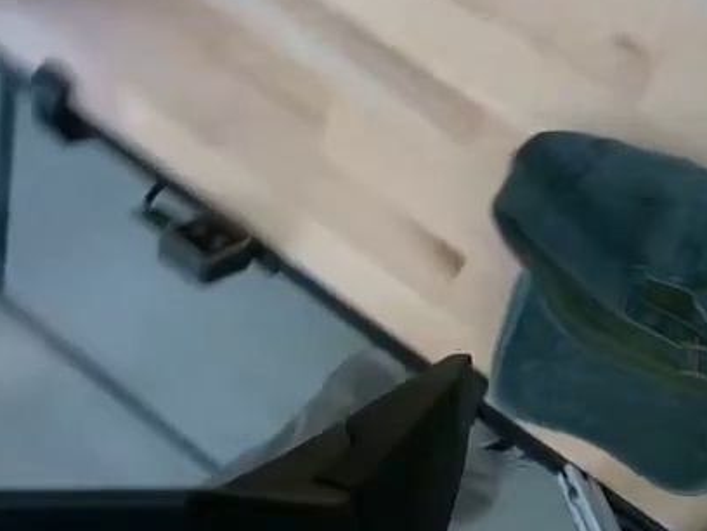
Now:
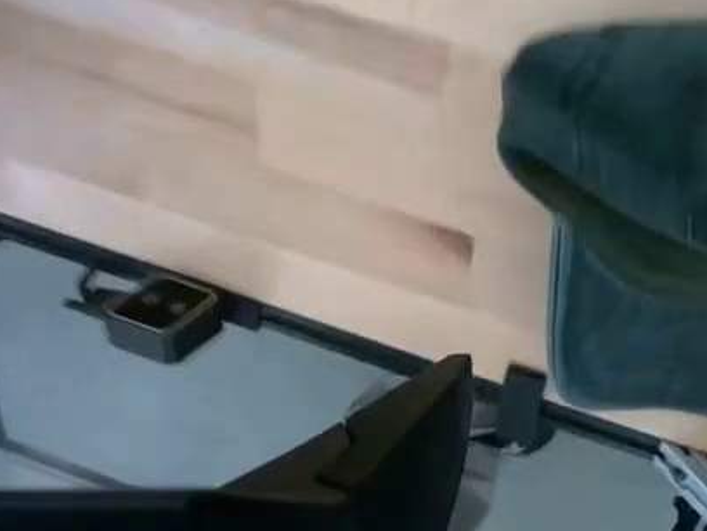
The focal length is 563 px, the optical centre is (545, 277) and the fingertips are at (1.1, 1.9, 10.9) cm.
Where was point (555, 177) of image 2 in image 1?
[525, 240]
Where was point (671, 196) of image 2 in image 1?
[617, 277]
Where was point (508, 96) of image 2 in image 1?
[511, 168]
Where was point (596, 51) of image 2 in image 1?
[585, 156]
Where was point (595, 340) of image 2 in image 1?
[531, 366]
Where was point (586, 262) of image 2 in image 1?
[538, 306]
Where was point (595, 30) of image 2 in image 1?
[591, 139]
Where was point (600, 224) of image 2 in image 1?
[556, 281]
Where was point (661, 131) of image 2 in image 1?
[618, 227]
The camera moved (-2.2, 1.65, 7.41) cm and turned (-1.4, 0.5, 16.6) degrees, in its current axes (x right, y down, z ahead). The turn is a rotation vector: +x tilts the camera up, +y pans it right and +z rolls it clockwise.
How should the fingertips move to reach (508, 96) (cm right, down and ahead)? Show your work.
Same point in image 1: (511, 168)
Lens distortion: small
With the camera's turn undone = (511, 168) rotated by (1.4, -0.5, -16.6) degrees = (474, 169)
Parallax in y = 169 - 96 = 73 px
Pixels from centre = 169 - 277 = -108 px
Depth = (focal length × move down - pixels from centre × move ahead) / parallax = (563 × 1.65 - (-108) × 7.41) / 73 = (928.95 - (-800.28)) / 73 = 1729.23 / 73 = 23.7 cm
Right of the camera = (x - centre x) × depth / focal length = (508 - 545) × 23.7 / 563 = -1.6 cm
Down from the camera = (y - centre y) × depth / focal length = (96 - 277) × 23.7 / 563 = -7.6 cm
Offset = (right, down, depth) - fingertips = (-1.6, -7.6, 23.7) - (1.1, 1.9, 10.9) = (-2.7, -9.5, 12.8) cm
Between the fingers? no
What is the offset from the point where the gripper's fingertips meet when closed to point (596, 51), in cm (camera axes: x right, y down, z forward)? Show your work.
Same point in image 1: (585, 156)
Lens distortion: small
With the camera's turn undone = (585, 156) rotated by (1.4, -0.5, -16.6) degrees = (542, 136)
Parallax in y = 136 - 51 = 85 px
Pixels from centre = 136 - 277 = -141 px
Depth = (focal length × move down - pixels from centre × move ahead) / parallax = (563 × 1.65 - (-141) × 7.41) / 85 = (928.95 - (-1044.81)) / 85 = 1973.76 / 85 = 23.2 cm
Right of the camera = (x - centre x) × depth / focal length = (596 - 545) × 23.2 / 563 = 2.1 cm
Down from the camera = (y - centre y) × depth / focal length = (51 - 277) × 23.2 / 563 = -9.3 cm
Offset = (right, down, depth) - fingertips = (2.1, -9.3, 23.2) - (1.1, 1.9, 10.9) = (1.0, -11.2, 12.3) cm
Between the fingers? no
